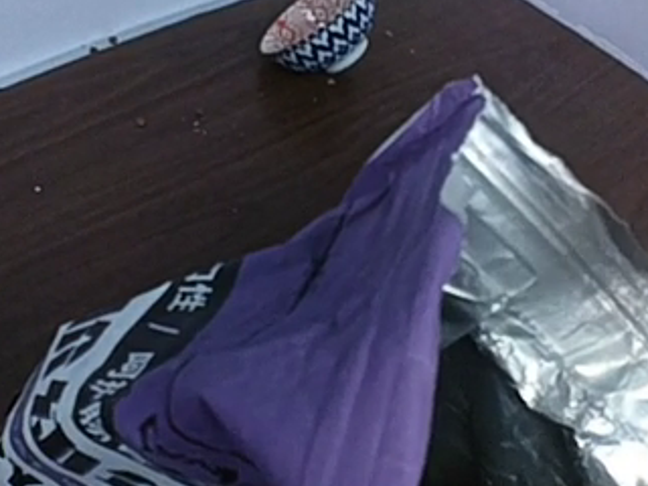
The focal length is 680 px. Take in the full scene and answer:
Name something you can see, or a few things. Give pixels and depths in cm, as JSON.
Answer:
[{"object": "bag", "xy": [306, 401], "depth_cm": 9.2}]

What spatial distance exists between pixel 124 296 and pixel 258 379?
364 millimetres

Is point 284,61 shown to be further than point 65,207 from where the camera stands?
Yes

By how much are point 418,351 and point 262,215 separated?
1.375 ft

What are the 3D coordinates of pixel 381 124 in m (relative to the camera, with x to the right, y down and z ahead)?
(0.050, -0.103, 0.587)

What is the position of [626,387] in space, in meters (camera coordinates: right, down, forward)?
(0.079, 0.039, 0.165)

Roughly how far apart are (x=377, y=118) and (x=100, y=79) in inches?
10.00

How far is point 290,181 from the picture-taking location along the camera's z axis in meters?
0.53

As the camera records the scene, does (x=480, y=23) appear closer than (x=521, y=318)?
No

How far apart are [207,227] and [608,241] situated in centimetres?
36.3

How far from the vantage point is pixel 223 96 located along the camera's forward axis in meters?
0.59

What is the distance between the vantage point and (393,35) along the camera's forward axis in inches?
27.01

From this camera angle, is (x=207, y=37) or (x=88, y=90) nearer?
(x=88, y=90)

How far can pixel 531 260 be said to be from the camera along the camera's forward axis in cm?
16.7

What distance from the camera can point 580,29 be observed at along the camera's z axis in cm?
80.0

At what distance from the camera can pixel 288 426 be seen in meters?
0.09

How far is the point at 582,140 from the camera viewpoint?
0.61 meters

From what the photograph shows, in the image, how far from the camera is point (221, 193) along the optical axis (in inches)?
20.28
